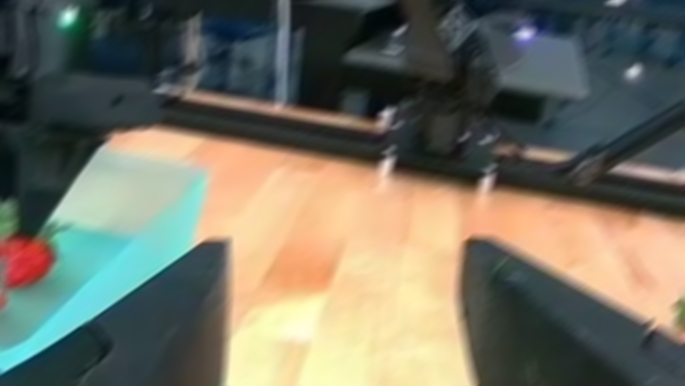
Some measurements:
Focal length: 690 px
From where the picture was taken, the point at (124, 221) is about 52.8 cm away.
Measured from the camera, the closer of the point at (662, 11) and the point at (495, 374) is the point at (495, 374).
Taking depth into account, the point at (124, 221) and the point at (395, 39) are 74.3 cm apart.
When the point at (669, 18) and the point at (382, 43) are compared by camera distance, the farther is the point at (669, 18).
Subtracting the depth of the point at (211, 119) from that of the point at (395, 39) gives 33.6 cm.
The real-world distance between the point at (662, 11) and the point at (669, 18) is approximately 4.4 cm.
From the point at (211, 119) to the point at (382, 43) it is 42.8 cm.
